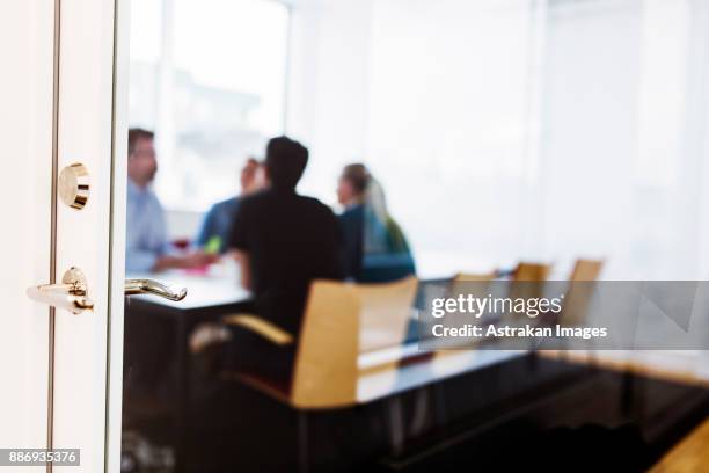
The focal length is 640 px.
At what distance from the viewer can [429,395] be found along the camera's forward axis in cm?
255

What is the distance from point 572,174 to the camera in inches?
77.8

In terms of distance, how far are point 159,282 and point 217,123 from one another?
7.23ft

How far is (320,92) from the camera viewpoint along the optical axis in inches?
90.7

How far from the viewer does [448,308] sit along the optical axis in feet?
3.73

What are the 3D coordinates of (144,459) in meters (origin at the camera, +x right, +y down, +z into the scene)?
(-0.77, 0.82, 2.35)

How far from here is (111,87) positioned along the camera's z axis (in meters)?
0.91

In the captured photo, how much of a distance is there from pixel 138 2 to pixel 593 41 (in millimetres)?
1296

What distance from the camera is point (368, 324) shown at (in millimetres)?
2492

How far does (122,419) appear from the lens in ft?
3.34

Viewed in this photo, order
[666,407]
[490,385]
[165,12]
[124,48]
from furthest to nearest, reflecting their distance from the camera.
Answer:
[490,385] → [165,12] → [666,407] → [124,48]

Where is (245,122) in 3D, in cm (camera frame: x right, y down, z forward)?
(-49, -51, 285)

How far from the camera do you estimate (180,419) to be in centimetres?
263

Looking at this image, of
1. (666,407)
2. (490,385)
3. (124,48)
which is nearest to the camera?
(124,48)

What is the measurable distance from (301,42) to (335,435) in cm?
150

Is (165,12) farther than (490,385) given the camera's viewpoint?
No

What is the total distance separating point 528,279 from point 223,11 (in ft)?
5.30

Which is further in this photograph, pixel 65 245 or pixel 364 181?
pixel 364 181

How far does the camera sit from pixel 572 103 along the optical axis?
1955 mm

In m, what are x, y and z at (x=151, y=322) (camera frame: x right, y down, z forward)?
(-0.67, 0.28, 2.11)

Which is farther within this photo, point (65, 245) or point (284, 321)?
point (284, 321)

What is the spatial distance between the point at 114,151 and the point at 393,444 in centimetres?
191

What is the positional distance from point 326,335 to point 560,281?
133cm
